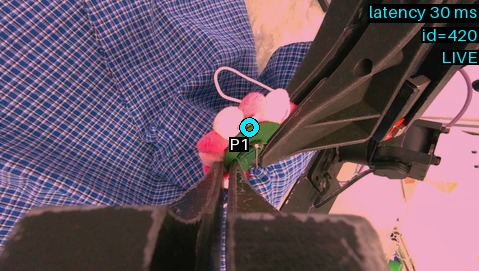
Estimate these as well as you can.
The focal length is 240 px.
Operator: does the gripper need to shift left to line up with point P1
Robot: Nope.
